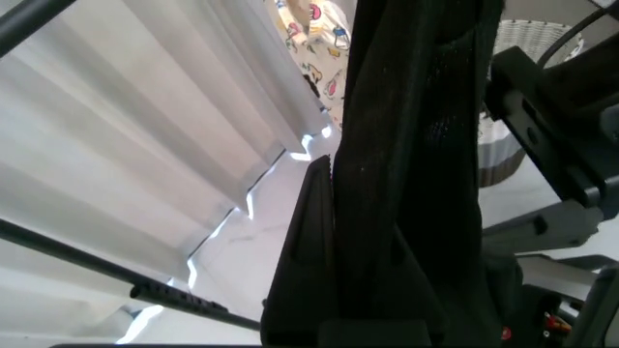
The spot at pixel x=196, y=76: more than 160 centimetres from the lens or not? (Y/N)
N
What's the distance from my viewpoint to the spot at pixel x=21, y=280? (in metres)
The spot at pixel x=21, y=280 sits about 1.001 metres away.
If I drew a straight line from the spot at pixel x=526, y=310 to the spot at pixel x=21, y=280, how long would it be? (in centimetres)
They're about 147.2 centimetres apart.
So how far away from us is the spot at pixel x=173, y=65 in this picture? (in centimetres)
105.5 centimetres, roughly.
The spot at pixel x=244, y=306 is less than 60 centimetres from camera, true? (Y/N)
N
